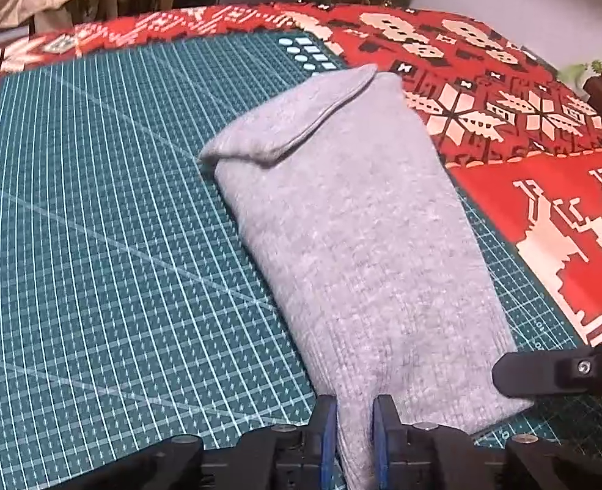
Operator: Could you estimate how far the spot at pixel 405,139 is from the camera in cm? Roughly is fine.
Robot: Roughly 23 cm.
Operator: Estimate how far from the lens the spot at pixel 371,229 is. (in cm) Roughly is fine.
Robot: Roughly 19 cm.
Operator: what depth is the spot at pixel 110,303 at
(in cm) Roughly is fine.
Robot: Close to 19 cm.
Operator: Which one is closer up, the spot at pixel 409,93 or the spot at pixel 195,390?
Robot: The spot at pixel 195,390 is in front.
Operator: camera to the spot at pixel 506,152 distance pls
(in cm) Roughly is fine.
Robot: Looks like 33 cm.
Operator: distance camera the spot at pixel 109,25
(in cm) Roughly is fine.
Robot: The depth is 40 cm.
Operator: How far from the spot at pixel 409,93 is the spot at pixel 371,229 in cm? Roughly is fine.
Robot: Roughly 22 cm in a straight line.
